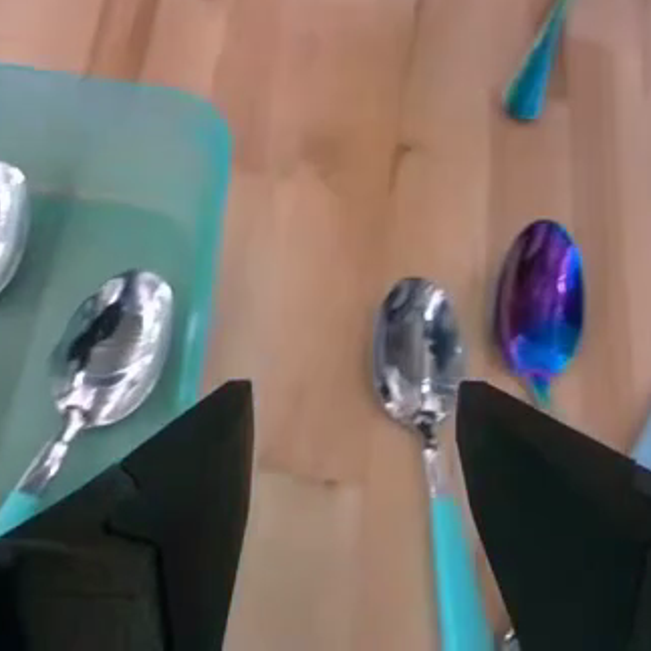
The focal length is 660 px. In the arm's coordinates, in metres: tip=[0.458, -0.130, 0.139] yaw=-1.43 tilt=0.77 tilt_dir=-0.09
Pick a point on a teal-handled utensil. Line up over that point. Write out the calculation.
Teal-handled utensil: pixel (420, 361)
Going straight down, the gripper lands at: (243, 493)
Error right in the picture ~ 0.063 m
Error up in the picture ~ 0.048 m
Picture right, in the arm's axes = (cos(yaw), sin(yaw)) = (cos(-1.43), sin(-1.43)) = (0.140, -0.990)
Picture up, in the arm's axes = (-sin(yaw), cos(yaw)) = (0.990, 0.140)
Move = error right * picture right + error up * picture up = 0.063 * (0.140, -0.990) + 0.048 * (0.990, 0.140) = (0.056, -0.056) m
Target = tip + move = (0.458, -0.130) + (0.056, -0.056) = (0.514, -0.186) m
Length of the move = sqrt(0.056**2 + (-0.056)**2) = 0.079 m
Lined up already (within 0.02 m)? 0.079 >= 0.02, so no
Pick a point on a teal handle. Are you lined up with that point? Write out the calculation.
Teal handle: pixel (460, 609)
Going straight down, the gripper lands at: (243, 493)
Error right in the picture ~ 0.077 m
Error up in the picture ~ -0.038 m
Picture right, in the arm's axes = (cos(yaw), sin(yaw)) = (cos(-1.43), sin(-1.43)) = (0.140, -0.990)
Picture up, in the arm's axes = (-sin(yaw), cos(yaw)) = (0.990, 0.140)
Move = error right * picture right + error up * picture up = 0.077 * (0.140, -0.990) + (-0.038) * (0.990, 0.140) = (-0.027, -0.082) m
Target = tip + move = (0.458, -0.130) + (-0.027, -0.082) = (0.431, -0.212) m
Length of the move = sqrt((-0.027)**2 + (-0.082)**2) = 0.086 m
Lined up (within 0.02 m)? 0.086 >= 0.02, so no
